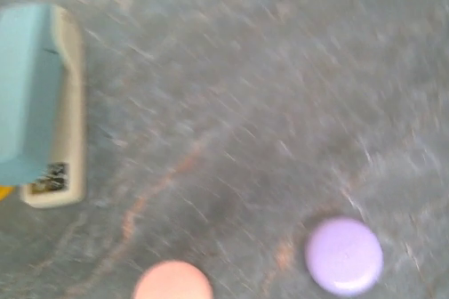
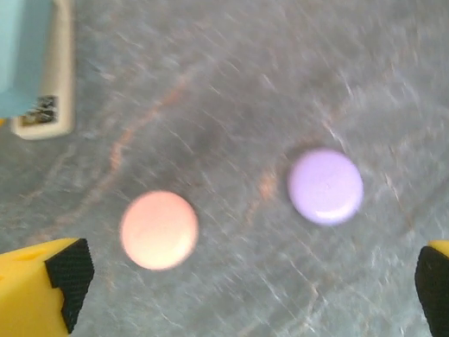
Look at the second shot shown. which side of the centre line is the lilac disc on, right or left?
right
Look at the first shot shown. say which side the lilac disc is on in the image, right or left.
right
